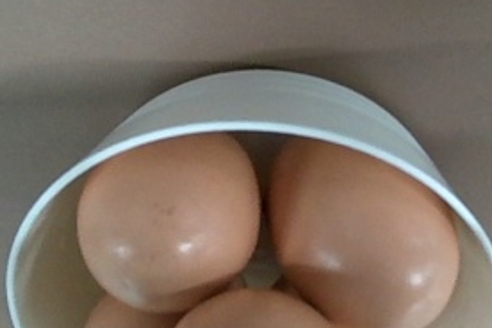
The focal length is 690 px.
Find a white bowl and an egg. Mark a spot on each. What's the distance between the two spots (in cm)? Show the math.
White bowl: pixel (262, 107), depth ≈ 14.8 cm
Egg: pixel (168, 216), depth ≈ 14.3 cm
Gap across the image ≈ 3.0 cm
Depth gap = 14.8 - 14.3 = 0.5 cm
Total distance = sqrt(gap across the image^2 + depth gap^2) = sqrt(3.0^2 + 0.5^2) = 3.0 cm
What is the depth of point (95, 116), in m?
0.185
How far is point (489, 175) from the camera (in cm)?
19.6
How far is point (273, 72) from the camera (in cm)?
17.4
